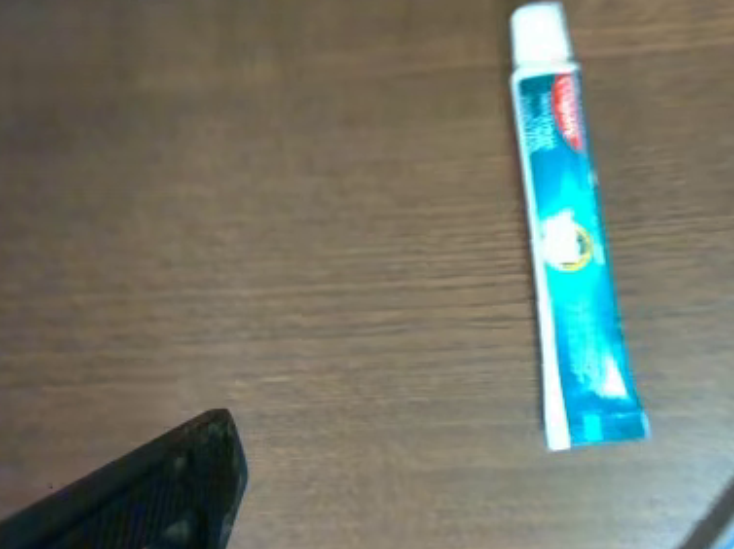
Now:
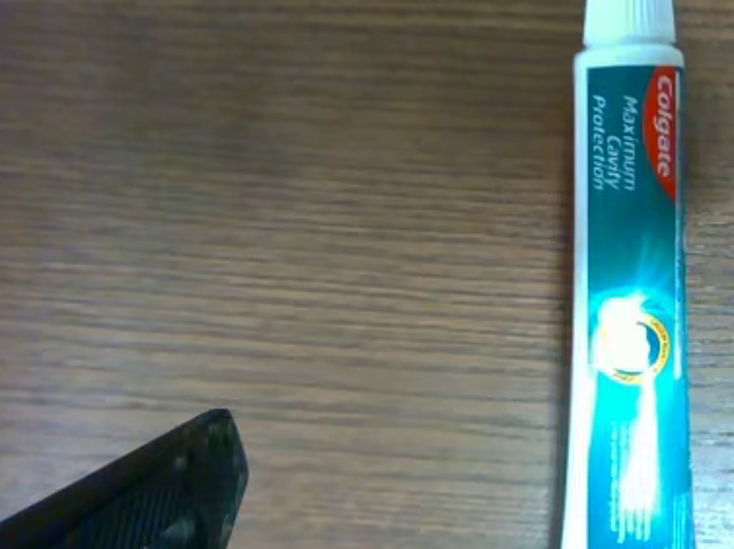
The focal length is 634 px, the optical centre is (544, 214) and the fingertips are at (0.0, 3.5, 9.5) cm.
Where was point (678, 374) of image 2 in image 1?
[602, 262]
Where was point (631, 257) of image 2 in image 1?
[559, 190]
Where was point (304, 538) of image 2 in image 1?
[376, 415]
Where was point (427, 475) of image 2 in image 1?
[451, 362]
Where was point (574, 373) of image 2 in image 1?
[536, 271]
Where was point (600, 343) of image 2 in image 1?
[548, 248]
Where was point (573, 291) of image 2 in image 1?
[529, 219]
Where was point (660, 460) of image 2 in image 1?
[598, 322]
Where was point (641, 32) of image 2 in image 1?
[549, 54]
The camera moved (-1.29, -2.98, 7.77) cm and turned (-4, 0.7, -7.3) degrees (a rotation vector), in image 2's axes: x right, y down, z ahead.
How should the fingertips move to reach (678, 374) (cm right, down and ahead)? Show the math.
Match in image 1: (602, 262)
Lens distortion: small
With the camera's turn undone = (602, 262) rotated by (4, -0.7, 7.3) degrees = (590, 224)
Shift in y = 224 - 374 = -150 px
Pixels from centre = 224 - 214 = 10 px
Depth = (focal length * move down - pixels from centre * move ahead) / shift = (634 * (-2.98) - 10 * 7.77) / (-150) = (-1889.32 - 77.7) / (-150) = -1967.02 / (-150) = 13.1 cm
Right of the camera = (x - centre x) * depth / focal length = (678 - 544) * 13.1 / 634 = 2.8 cm
Down from the camera = (y - centre y) * depth / focal length = (374 - 214) * 13.1 / 634 = 3.3 cm
From the fingertips = (right, down, depth) - fingertips = (2.8, 3.3, 13.1) - (0.0, 3.5, 9.5) = (2.8, -0.2, 3.6) cm
Would closing now pinch that exact spot? no
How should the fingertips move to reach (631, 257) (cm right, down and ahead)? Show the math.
Match in image 1: (559, 190)
Lens distortion: small
With the camera's turn undone = (559, 190) rotated by (4, -0.7, 7.3) degrees = (557, 147)
Shift in y = 147 - 257 = -110 px
Pixels from centre = 147 - 214 = -67 px
Depth = (focal length * move down - pixels from centre * move ahead) / shift = (634 * (-2.98) - (-67) * 7.77) / (-110) = (-1889.32 - (-520.59)) / (-110) = -1368.73 / (-110) = 12.4 cm
Right of the camera = (x - centre x) * depth / focal length = (631 - 544) * 12.4 / 634 = 1.7 cm
Down from the camera = (y - centre y) * depth / focal length = (257 - 214) * 12.4 / 634 = 0.8 cm
From the fingertips = (right, down, depth) - fingertips = (1.7, 0.8, 12.4) - (0.0, 3.5, 9.5) = (1.7, -2.7, 2.9) cm
Would closing now pinch that exact spot? no
